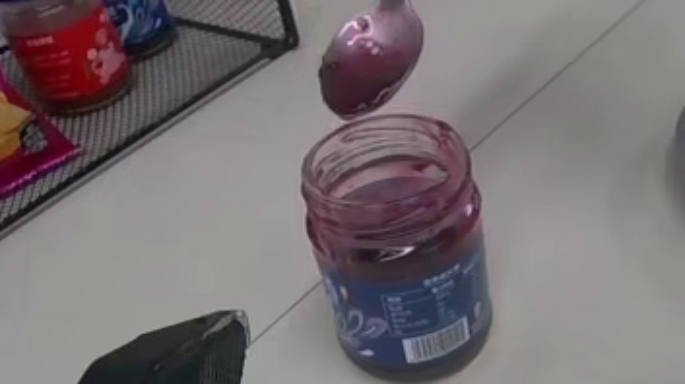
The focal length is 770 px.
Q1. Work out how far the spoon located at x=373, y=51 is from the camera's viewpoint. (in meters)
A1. The spoon located at x=373, y=51 sits about 0.222 m away.

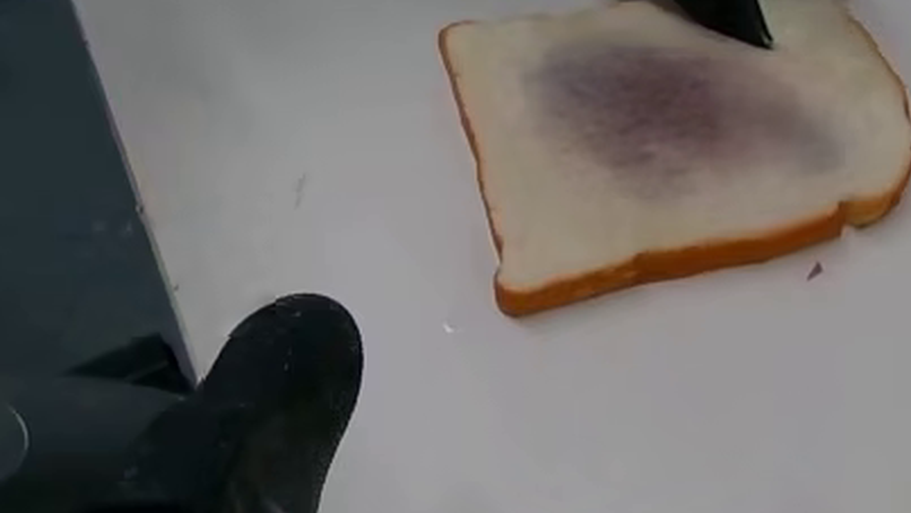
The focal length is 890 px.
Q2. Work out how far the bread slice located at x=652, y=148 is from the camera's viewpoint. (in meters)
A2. The bread slice located at x=652, y=148 sits about 0.260 m away.

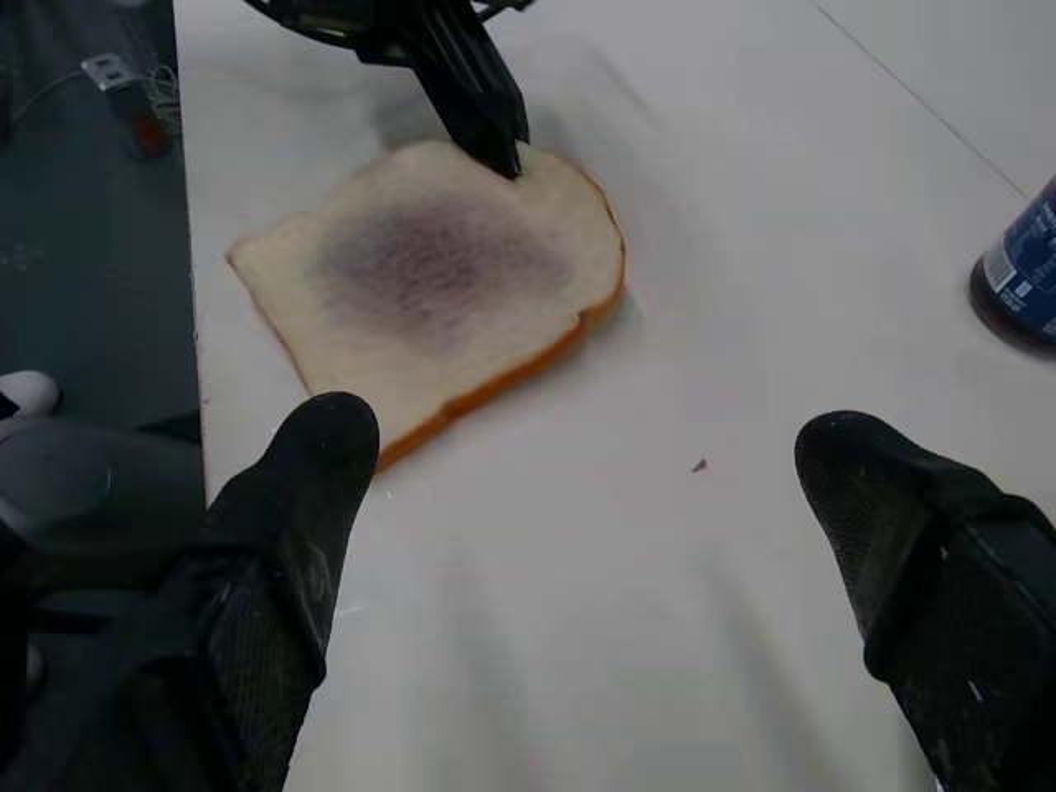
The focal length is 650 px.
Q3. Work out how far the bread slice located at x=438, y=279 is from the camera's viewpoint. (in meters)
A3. The bread slice located at x=438, y=279 sits about 0.256 m away.

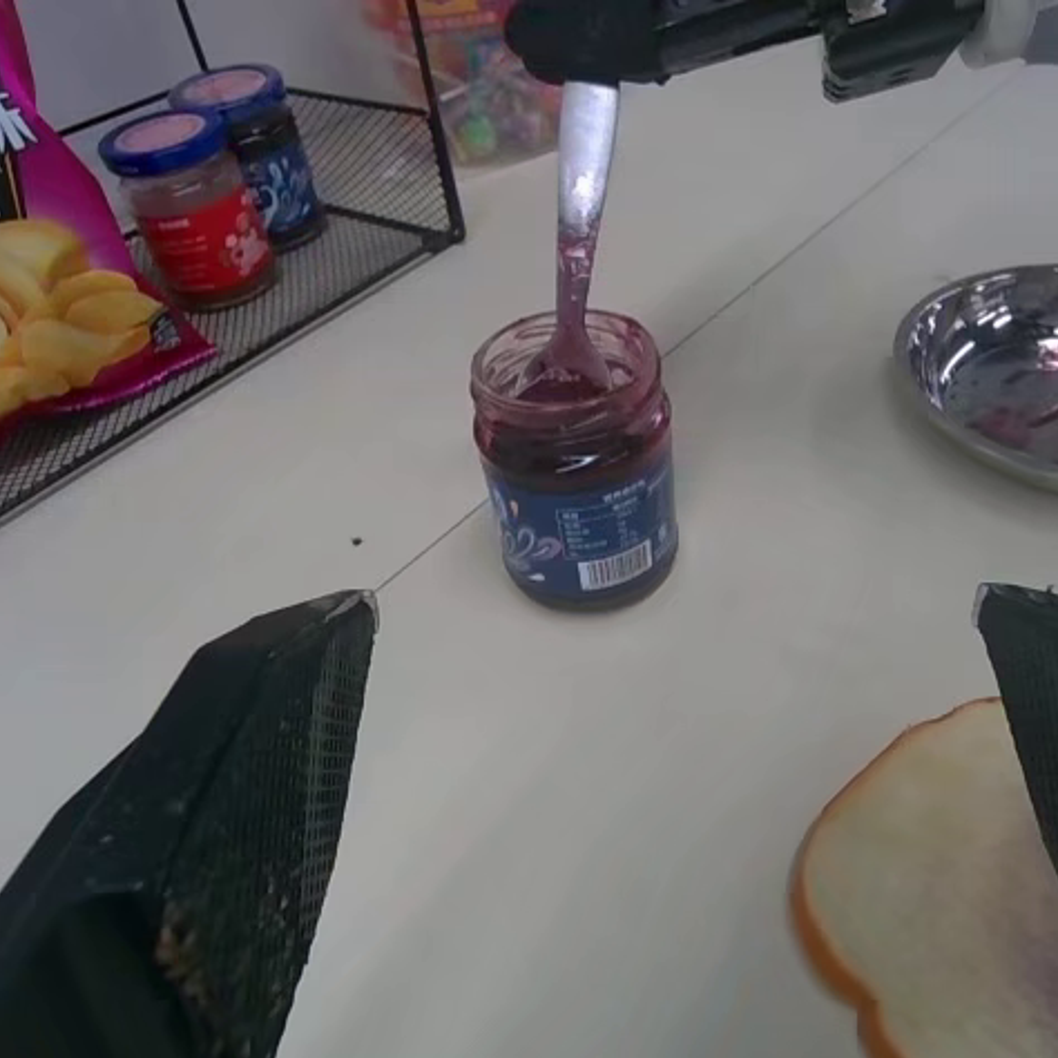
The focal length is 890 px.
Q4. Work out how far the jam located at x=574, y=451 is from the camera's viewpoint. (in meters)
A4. The jam located at x=574, y=451 sits about 0.233 m away.

